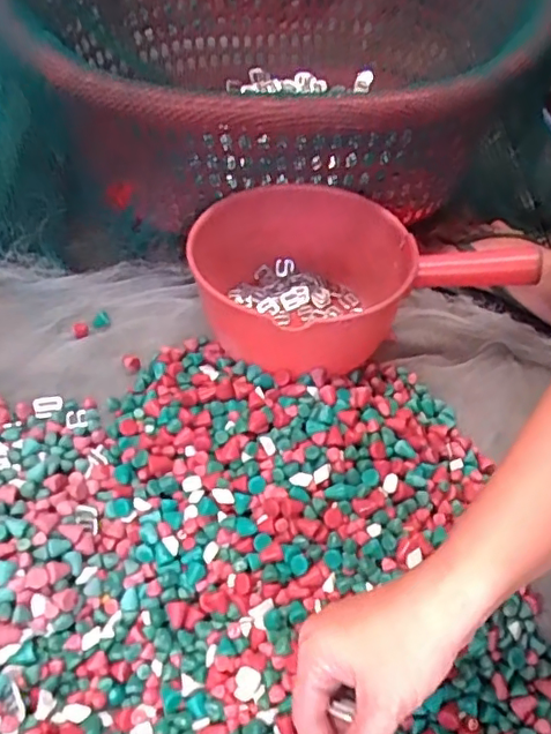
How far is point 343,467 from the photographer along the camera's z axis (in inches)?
19.51

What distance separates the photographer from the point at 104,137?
0.590 m

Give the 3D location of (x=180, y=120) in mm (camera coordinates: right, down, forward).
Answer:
(-76, -200, 535)

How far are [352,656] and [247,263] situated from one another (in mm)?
408

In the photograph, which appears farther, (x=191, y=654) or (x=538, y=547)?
(x=191, y=654)

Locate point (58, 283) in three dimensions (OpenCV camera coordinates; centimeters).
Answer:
(-20.2, -7.8, 61.7)

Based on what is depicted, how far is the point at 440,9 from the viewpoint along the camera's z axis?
758 mm

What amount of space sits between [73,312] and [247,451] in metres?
0.233

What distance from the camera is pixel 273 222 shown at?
609 mm

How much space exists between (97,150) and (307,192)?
0.649 feet

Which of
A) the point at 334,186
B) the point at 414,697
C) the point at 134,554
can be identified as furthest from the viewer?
the point at 334,186

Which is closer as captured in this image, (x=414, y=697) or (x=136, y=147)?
(x=414, y=697)

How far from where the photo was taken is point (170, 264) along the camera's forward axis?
644 mm

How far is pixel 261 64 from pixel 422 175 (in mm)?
336

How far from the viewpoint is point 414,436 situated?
1.712ft

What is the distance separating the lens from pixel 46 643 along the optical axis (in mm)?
441

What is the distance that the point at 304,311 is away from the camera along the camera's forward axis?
0.625 m

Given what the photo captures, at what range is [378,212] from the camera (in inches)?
22.57

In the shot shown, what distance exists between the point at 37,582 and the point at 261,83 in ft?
2.094

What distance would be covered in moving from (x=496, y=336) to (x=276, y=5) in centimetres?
50.5

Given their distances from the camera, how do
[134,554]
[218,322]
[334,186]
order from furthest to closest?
[334,186], [218,322], [134,554]

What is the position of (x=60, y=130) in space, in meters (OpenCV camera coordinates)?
(-0.190, -0.209, 0.591)

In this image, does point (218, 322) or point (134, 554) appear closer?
point (134, 554)
